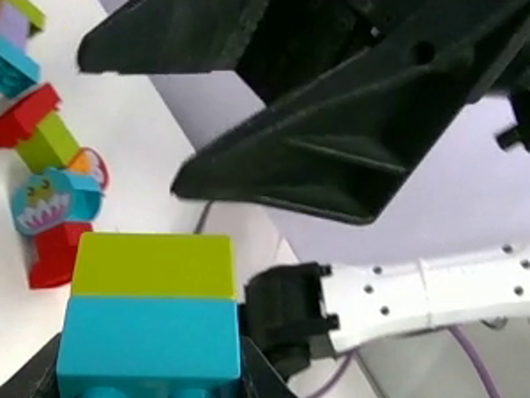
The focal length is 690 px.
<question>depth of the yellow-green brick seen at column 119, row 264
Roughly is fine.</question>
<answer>That's 13 cm.</answer>
